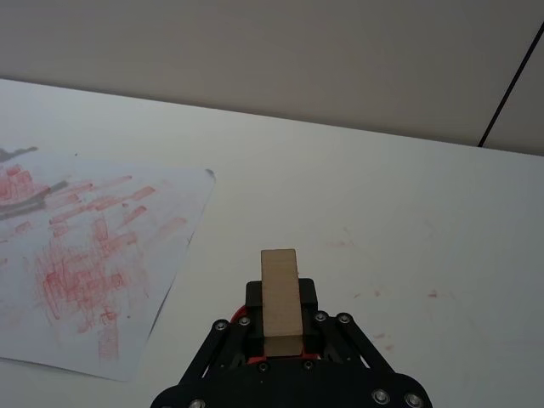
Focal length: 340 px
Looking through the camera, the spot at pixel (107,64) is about 452 millimeters away.
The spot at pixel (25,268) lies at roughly 271 millimeters from the camera.
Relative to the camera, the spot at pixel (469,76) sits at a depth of 341 millimeters.
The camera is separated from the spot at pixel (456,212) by 314 millimeters.
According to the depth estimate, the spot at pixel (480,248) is 285 millimeters from the camera.
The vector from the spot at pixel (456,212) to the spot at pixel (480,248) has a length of 42 millimeters.
